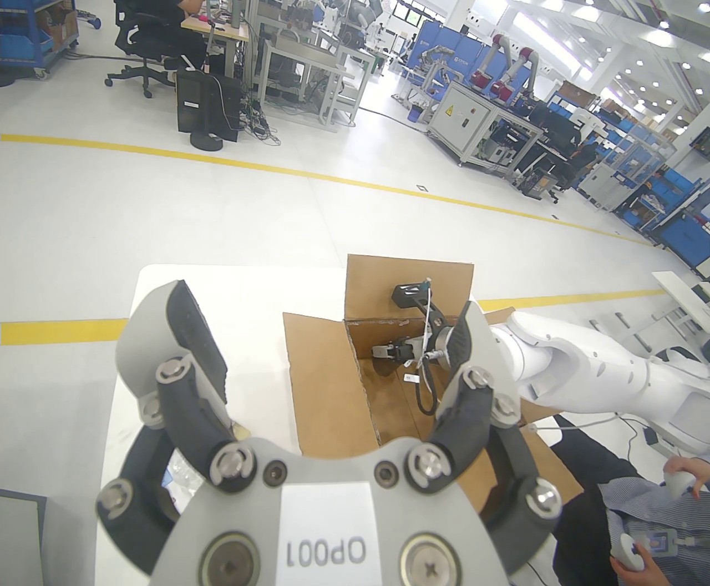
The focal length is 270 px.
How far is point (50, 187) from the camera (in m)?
1.35
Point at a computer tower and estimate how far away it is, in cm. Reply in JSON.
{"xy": [208, 98], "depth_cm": 200.0}
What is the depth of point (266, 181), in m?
2.08
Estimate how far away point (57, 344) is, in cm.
93.1
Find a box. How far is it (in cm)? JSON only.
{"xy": [348, 409], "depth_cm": 35.8}
